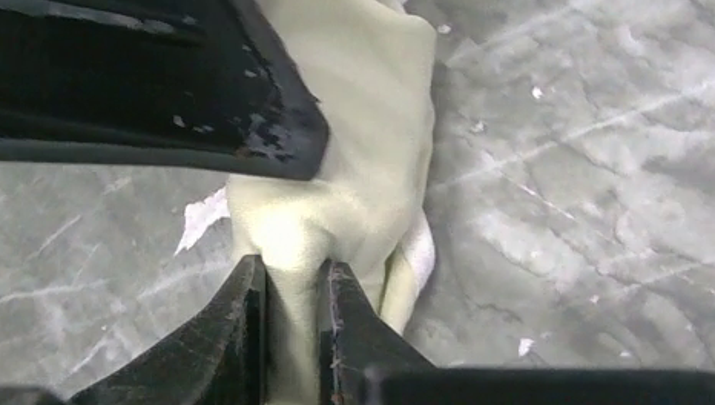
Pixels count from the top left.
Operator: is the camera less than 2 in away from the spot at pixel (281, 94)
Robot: No
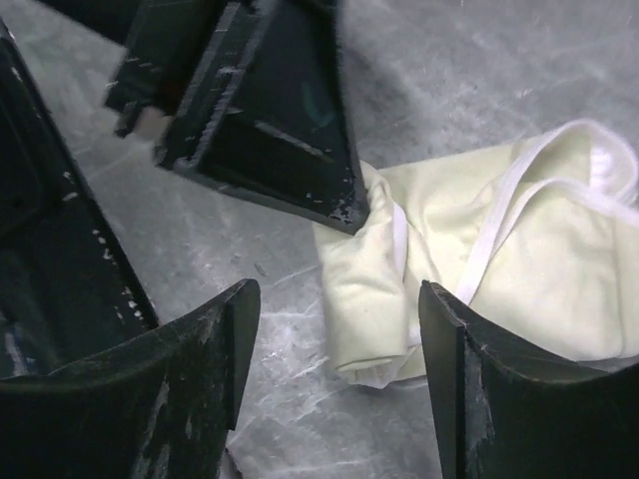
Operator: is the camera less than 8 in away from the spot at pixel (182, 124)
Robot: Yes
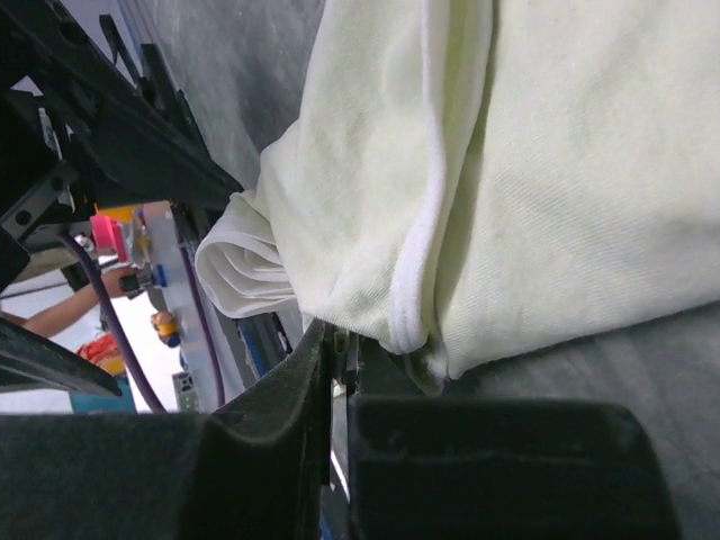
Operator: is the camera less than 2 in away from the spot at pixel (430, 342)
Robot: No
